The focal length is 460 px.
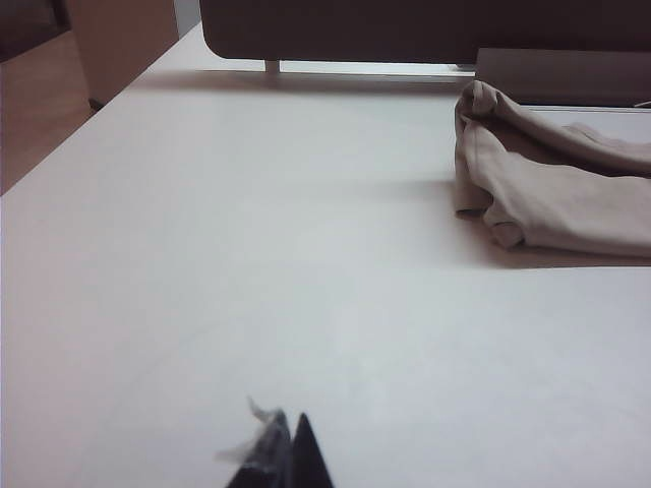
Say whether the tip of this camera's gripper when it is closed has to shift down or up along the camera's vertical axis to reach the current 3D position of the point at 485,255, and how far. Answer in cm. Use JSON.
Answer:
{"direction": "up", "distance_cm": 3.0}

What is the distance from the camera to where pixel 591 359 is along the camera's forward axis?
0.900 ft

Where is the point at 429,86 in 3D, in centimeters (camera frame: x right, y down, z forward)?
(14.6, -24.3, 70.8)

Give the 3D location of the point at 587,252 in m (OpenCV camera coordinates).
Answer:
(0.196, 0.006, 0.360)

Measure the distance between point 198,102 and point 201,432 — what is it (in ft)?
1.703

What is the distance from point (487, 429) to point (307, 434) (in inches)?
3.61

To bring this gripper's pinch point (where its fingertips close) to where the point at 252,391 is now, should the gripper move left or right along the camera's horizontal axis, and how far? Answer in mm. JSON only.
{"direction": "left", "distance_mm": 35}

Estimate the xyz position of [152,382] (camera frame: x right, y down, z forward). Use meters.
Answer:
(-0.101, 0.077, 0.258)

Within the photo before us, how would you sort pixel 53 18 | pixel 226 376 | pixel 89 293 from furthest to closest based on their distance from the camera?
pixel 53 18 → pixel 89 293 → pixel 226 376

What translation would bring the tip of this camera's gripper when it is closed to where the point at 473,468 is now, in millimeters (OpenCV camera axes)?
(75, 68, 125)

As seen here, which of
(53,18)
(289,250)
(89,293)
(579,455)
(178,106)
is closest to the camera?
(579,455)

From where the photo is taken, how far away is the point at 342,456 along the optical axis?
8.82 inches

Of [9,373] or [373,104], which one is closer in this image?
[9,373]

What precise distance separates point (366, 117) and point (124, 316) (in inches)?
16.01

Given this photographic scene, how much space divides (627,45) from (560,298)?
54.3 centimetres

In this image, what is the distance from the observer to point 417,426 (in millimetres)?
237

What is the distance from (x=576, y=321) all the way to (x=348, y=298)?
0.485 feet

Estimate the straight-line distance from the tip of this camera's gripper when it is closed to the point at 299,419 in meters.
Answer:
0.155

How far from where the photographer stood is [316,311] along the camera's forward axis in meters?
0.305

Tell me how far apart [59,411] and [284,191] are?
0.846 feet

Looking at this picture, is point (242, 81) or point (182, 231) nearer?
point (182, 231)

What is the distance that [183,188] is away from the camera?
0.441 meters

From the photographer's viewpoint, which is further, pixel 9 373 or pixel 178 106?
pixel 178 106

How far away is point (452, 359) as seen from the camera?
274 millimetres

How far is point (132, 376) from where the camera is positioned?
0.262 metres

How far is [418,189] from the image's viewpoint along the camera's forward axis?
17.39 inches

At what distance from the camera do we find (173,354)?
0.903 feet
